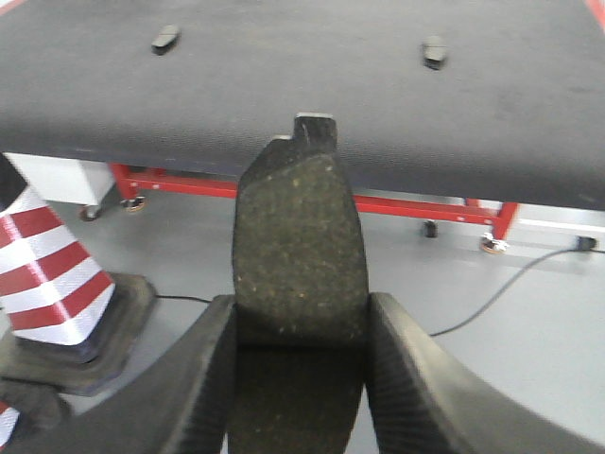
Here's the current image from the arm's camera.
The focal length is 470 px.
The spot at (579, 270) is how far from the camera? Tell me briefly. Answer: The depth of the spot at (579, 270) is 1.515 meters.
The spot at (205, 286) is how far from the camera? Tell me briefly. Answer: The depth of the spot at (205, 286) is 1.506 meters.
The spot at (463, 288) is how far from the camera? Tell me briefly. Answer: The depth of the spot at (463, 288) is 1.476 meters.
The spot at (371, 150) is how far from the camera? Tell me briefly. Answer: The depth of the spot at (371, 150) is 0.674 meters.
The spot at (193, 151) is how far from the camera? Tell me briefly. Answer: The depth of the spot at (193, 151) is 0.716 meters.
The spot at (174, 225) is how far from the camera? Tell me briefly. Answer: The depth of the spot at (174, 225) is 1.713 meters.
